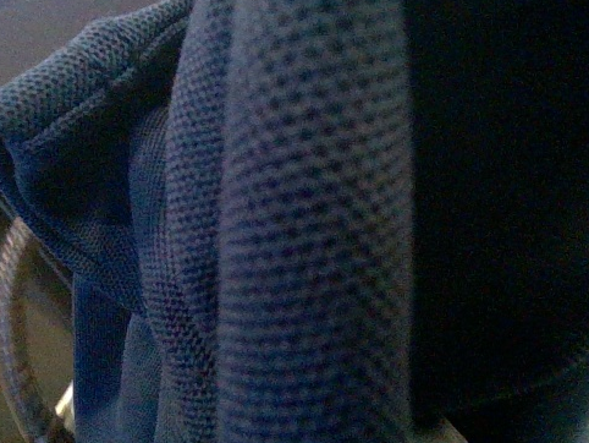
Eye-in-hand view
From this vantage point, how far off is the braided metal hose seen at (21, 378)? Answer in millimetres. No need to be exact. about 193 mm
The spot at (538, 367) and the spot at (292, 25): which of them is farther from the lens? the spot at (538, 367)
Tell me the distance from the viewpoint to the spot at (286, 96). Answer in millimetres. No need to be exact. about 53 mm
